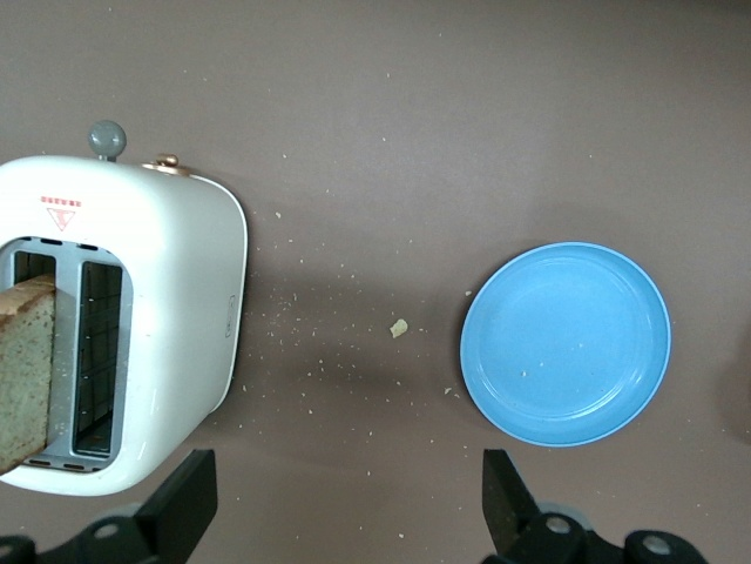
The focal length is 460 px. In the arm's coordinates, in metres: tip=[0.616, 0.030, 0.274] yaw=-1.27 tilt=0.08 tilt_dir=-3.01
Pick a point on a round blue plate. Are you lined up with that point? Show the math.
Round blue plate: pixel (565, 343)
Spot straight below the gripper: (373, 301)
Error right in the image ≈ 0.187 m
Error up in the image ≈ -0.044 m
Image right, in the arm's axes = (cos(yaw), sin(yaw)) = (cos(-1.27), sin(-1.27)) = (0.296, -0.955)
Image up, in the arm's axes = (-sin(yaw), cos(yaw)) = (0.955, 0.296)
Move = error right · image right + error up · image up = 0.187 · (0.296, -0.955) + (-0.044) · (0.955, 0.296) = (0.013, -0.192) m
New position = tip + move = (0.616, 0.030) + (0.013, -0.192) = (0.629, -0.162) m
Distance to move = √(0.013² + (-0.192)²) = 0.192 m
Lined up (within 0.02 m)? 0.192 ≥ 0.02, so no
